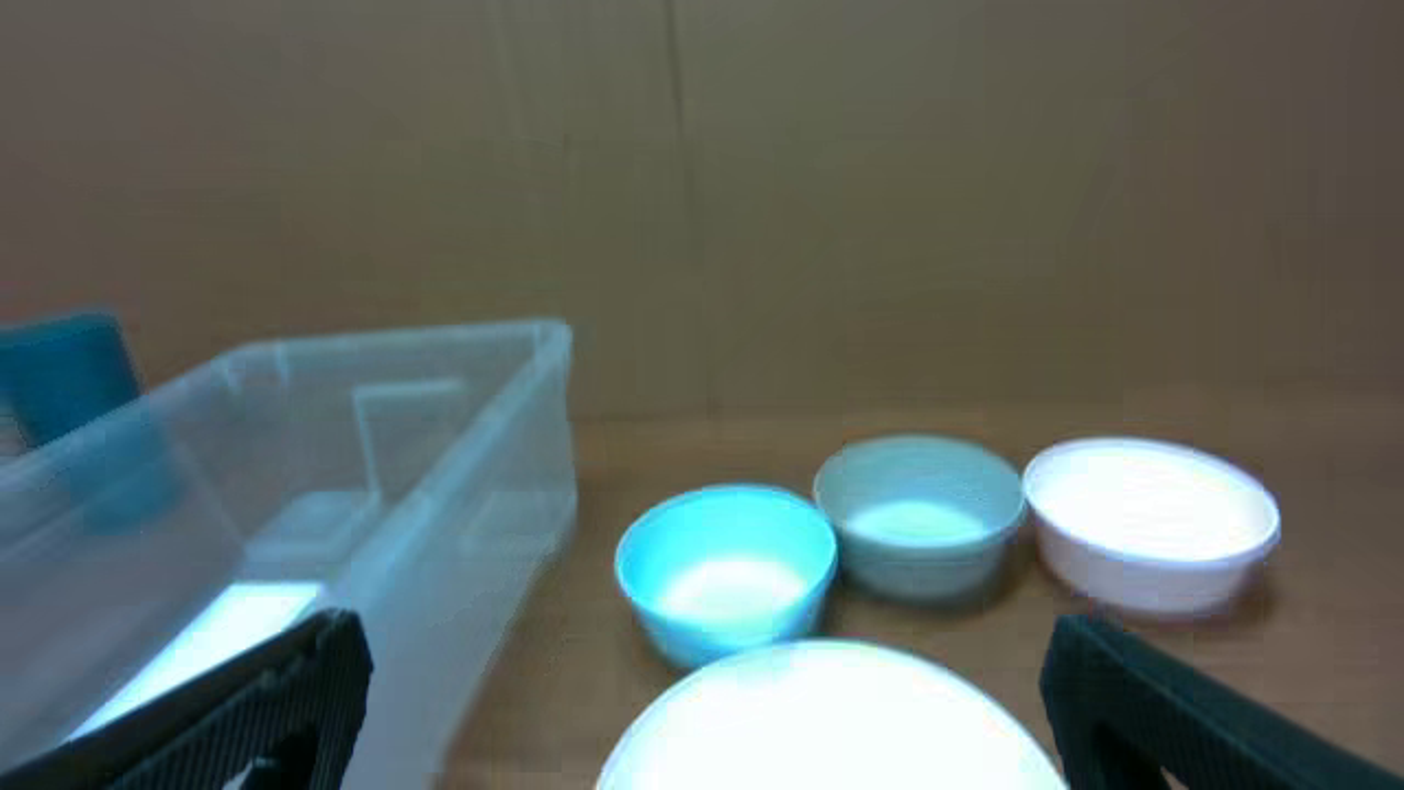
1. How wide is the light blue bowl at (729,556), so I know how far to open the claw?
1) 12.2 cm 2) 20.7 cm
1)
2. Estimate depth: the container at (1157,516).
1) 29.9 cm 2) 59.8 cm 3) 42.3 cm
3)
